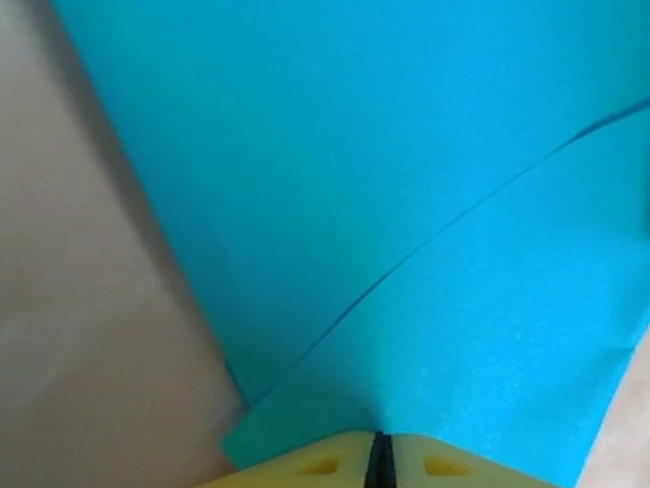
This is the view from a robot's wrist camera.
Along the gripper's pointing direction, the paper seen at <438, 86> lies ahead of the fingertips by 0.4 in.
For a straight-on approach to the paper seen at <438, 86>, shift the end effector 0.3 in right and 2.0 in up.
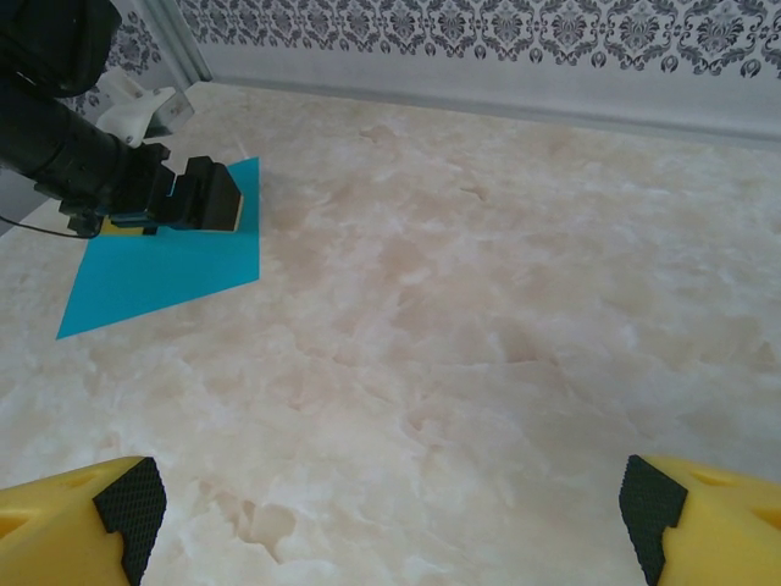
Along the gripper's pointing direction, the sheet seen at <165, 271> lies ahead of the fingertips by 14.0 in.
